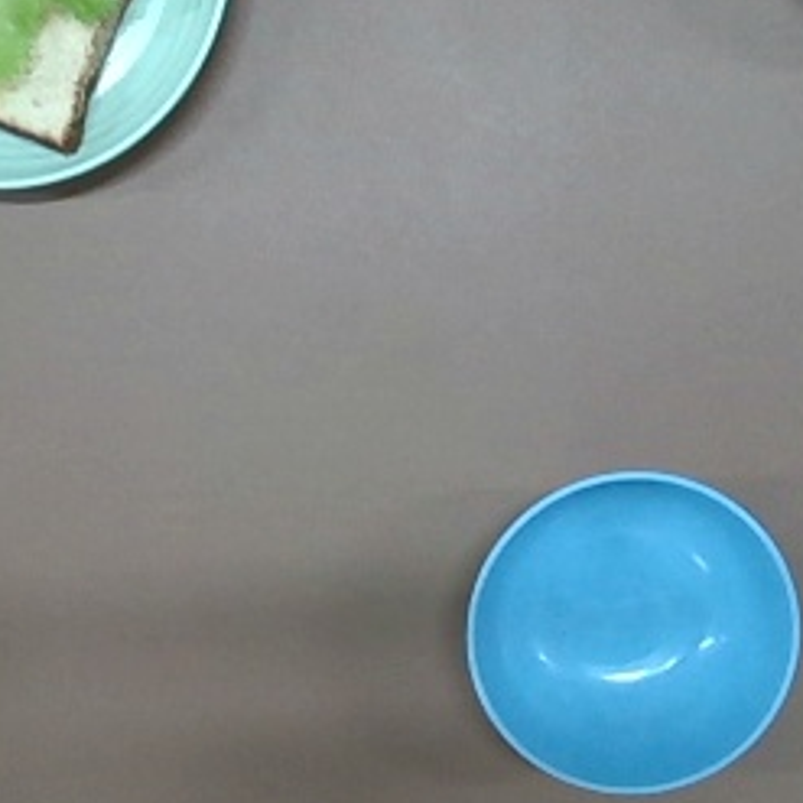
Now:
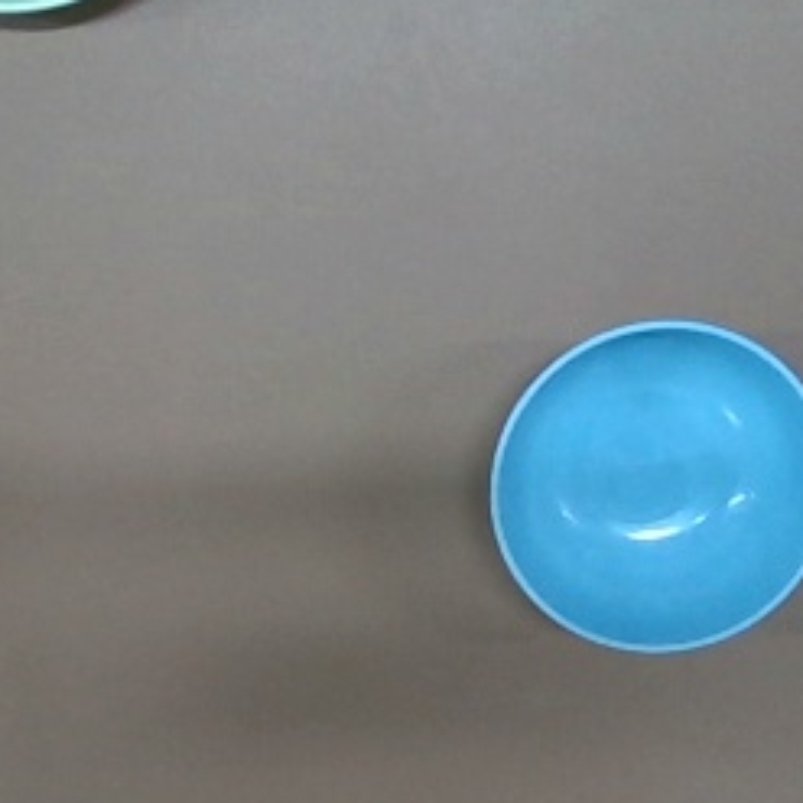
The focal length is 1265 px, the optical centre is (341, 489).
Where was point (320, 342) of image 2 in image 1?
[301, 494]
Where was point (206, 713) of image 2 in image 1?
out of view
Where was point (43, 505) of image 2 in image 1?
[33, 653]
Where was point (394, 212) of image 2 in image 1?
[371, 369]
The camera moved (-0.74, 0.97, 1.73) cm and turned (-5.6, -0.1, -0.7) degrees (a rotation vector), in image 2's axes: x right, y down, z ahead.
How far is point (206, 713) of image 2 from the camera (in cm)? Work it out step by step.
Same point in image 1: out of view, so can't triangulate
Depth ~ 58.7 cm
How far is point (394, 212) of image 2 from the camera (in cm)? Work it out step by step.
Same point in image 1: (371, 369)
Lens distortion: small
Corrected for the turn = (371, 369) rotated by (5.6, 0.1, 0.7) degrees = (376, 243)
Shift in y = 243 - 212 = 31 px
Pixels from centre = 243 - 489 = -246 px
Depth = (focal length * move down - pixels from centre * move ahead) / shift = (1265 * 0.97 - (-246) * 1.73) / 31 = (1227.05 - (-425.58)) / 31 = 1652.63 / 31 = 53.3 cm
